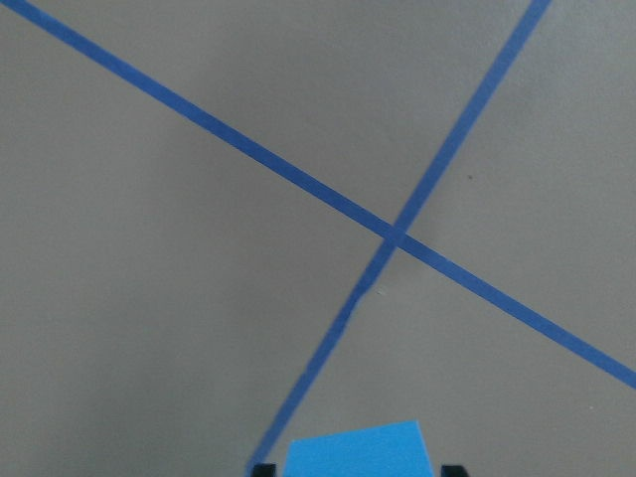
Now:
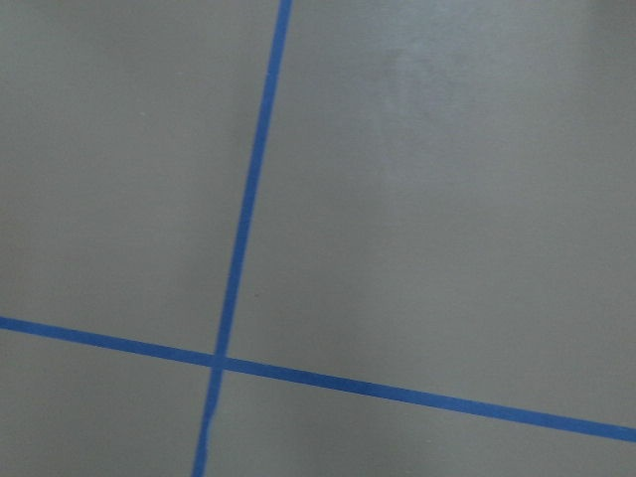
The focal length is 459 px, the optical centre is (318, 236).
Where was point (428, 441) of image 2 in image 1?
[590, 403]
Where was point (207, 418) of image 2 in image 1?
[356, 292]
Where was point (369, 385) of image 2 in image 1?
[554, 323]
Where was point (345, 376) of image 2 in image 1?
[532, 304]
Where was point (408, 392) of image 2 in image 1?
[594, 346]
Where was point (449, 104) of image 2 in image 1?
out of view
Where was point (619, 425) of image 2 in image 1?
out of view
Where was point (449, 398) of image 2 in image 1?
[634, 369]
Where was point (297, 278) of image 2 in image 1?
[527, 175]
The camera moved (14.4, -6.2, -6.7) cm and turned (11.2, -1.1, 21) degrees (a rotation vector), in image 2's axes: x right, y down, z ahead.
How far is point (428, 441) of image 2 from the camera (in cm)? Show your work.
Same point in image 1: (590, 403)
Lens distortion: small
Corrected for the turn = (590, 403) rotated by (-11.2, 1.1, -21) degrees = (685, 389)
Parallax in x = 685 - 428 = 257 px
Pixels from centre = 685 - 318 = 367 px
Depth = (focal length × move right - pixels from centre × move ahead) / parallax = (459 × 14.4 - 367 × (-6.7)) / 257 = (6609.6 - (-2458.9)) / 257 = 9068.5 / 257 = 35.3 cm
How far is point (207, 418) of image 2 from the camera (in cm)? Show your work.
Same point in image 1: (356, 292)
Lens distortion: small
Corrected for the turn = (356, 292) rotated by (-11.2, 1.1, -21) degrees = (402, 365)
Parallax in x = 402 - 207 = 195 px
Pixels from centre = 402 - 318 = 84 px
Depth = (focal length × move right - pixels from centre × move ahead) / parallax = (459 × 14.4 - 84 × (-6.7)) / 195 = (6609.6 - (-562.8)) / 195 = 7172.4 / 195 = 36.8 cm
